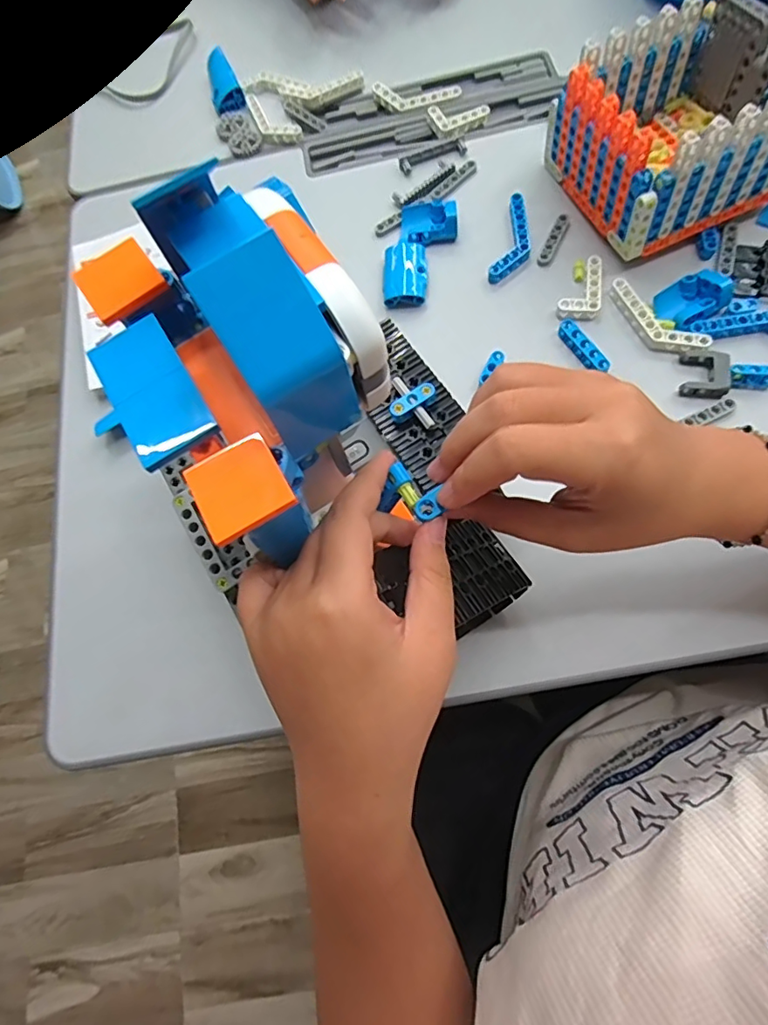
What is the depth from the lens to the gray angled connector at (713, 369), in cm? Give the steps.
Edge pixels: (679, 386), (731, 386)
Physical size across the view: about 3.6 cm
Apparent size = 731 - 679 = 52 px
Focal length: about 530 px
Distance from the camera = focal length * physical size / apparent size = 530 * 3.6 / 52 = 36.7 cm
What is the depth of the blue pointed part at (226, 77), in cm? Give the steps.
Edge pixels: (215, 47), (232, 112)
Physical size across the view: about 6.6 cm
Apparent size = sqrt((232 - 215)^2 + (112 - 47)^2) = 67 px
Distance from the camera = focal length * physical size / apparent size = 530 * 6.6 / 67 = 52.2 cm
